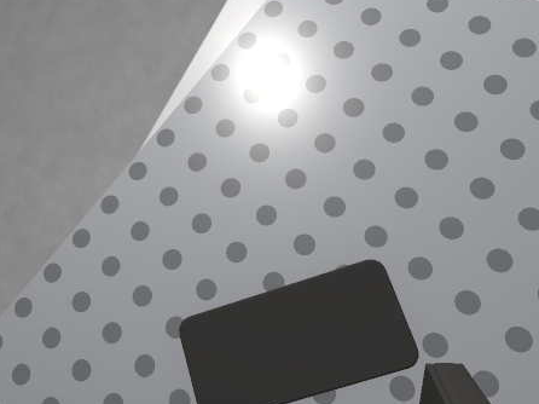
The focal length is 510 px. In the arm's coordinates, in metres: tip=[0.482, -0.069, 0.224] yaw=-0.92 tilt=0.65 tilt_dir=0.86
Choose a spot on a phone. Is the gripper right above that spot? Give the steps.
Phone: at (296, 341)
Going straight down, the gripper lands at: (290, 346)
Gap right in the image ~ 0.004 m
Gap up in the image ~ 0.002 m
Image right, in the arm's axes = (cos(yaw), sin(yaw)) = (cos(-0.92), sin(-0.92)) = (0.606, -0.796)
Image up, in the arm's axes = (-sin(yaw), cos(yaw)) = (0.796, 0.606)
Move = gap right * image right + gap up * image up = 0.004 * (0.606, -0.796) + 0.002 * (0.796, 0.606) = (0.004, -0.002) m
New position = tip + move = (0.482, -0.069) + (0.004, -0.002) = (0.486, -0.071) m
Distance to move = sqrt(0.004**2 + (-0.002)**2) = 0.004 m
Lined up (within 0.02 m)? 0.004 < 0.02, so yes
